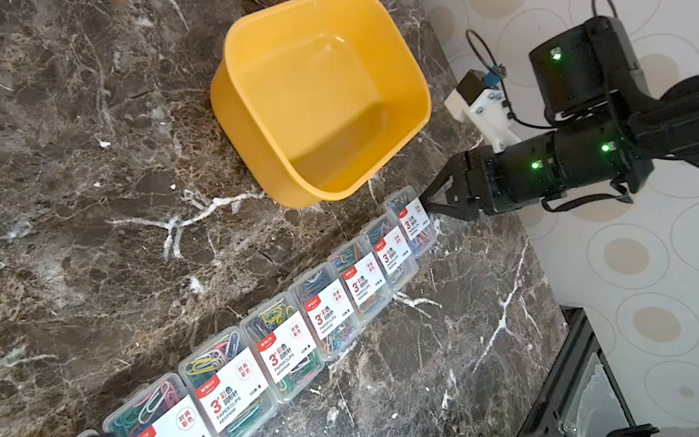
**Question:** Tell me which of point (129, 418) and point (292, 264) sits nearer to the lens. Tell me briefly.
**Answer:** Closer: point (129, 418)

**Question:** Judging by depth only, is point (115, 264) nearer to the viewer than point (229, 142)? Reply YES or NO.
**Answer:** YES

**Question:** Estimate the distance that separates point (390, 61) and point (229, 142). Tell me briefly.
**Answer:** Close to 22.8cm.

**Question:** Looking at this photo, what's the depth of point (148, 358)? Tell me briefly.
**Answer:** 28.0cm, roughly.

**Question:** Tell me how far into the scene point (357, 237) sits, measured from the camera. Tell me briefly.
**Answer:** Maybe 41.8cm.

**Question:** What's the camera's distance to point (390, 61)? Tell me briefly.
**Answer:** 49.2cm, roughly.

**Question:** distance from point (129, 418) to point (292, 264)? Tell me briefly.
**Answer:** Just about 17.5cm.

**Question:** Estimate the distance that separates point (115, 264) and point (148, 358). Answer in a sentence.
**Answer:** That's roughly 6.7cm.

